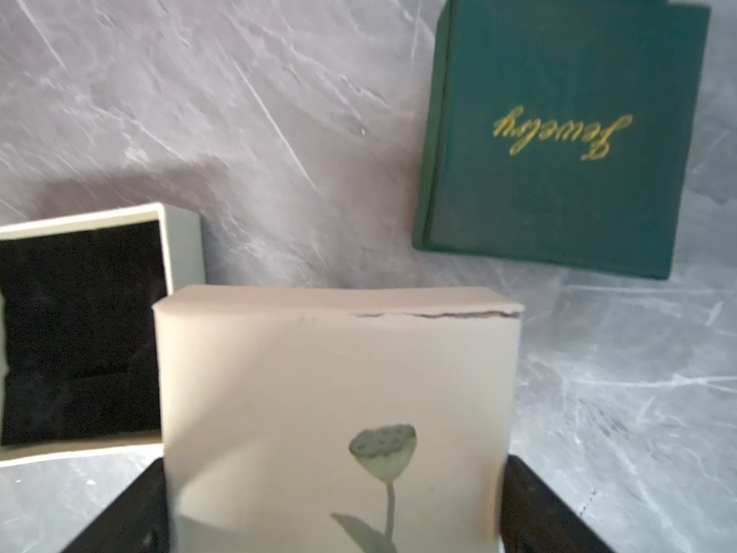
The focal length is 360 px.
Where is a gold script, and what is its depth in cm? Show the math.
Location: (535, 127)
Endpoints: (494, 128), (609, 138)
Apparent span = √((609 − 494)² + (138 − 128)²) = 115 px
Physical span ≈ 3.8 cm
Distance from the camera = focal length × physical span / apparent span = 360 × 3.8 / 115 = 11.9 cm
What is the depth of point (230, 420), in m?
0.09
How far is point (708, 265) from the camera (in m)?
0.15
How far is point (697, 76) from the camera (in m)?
0.12
